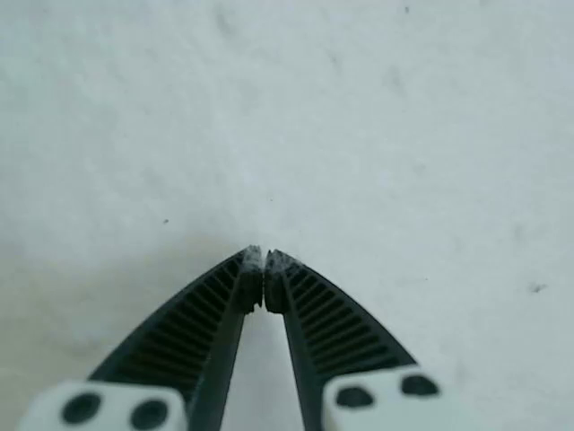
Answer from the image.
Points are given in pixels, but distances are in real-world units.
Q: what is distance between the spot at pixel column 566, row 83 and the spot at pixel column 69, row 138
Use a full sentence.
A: Measured point to point, the spot at pixel column 566, row 83 and the spot at pixel column 69, row 138 are 212 mm apart.
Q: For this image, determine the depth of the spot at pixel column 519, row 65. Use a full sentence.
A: Judging by eye, the spot at pixel column 519, row 65 is 181 mm from the camera.
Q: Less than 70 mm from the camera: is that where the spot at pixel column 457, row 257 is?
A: nope
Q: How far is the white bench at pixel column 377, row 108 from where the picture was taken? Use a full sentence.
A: Seen from the camera, the white bench at pixel column 377, row 108 lies at a depth of 171 mm.
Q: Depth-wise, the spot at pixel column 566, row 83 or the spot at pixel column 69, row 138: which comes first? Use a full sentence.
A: Between the spot at pixel column 69, row 138 and the spot at pixel column 566, row 83, the nearer to the camera turns out to be the spot at pixel column 69, row 138.
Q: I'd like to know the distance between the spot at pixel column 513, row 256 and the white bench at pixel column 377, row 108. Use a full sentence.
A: As the crow flies, the spot at pixel column 513, row 256 to the white bench at pixel column 377, row 108 is 86 mm.
